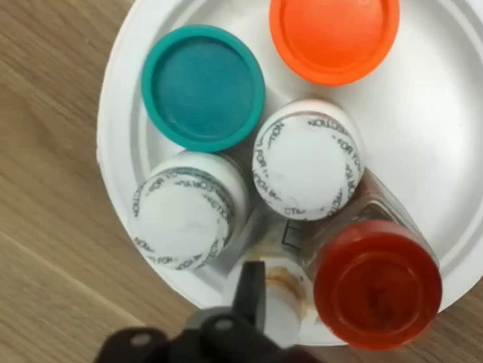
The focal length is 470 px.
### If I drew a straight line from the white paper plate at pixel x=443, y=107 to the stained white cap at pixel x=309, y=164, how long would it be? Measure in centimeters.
about 10.6cm

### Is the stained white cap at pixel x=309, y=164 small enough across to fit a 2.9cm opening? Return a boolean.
false

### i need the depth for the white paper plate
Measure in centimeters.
about 24.1cm

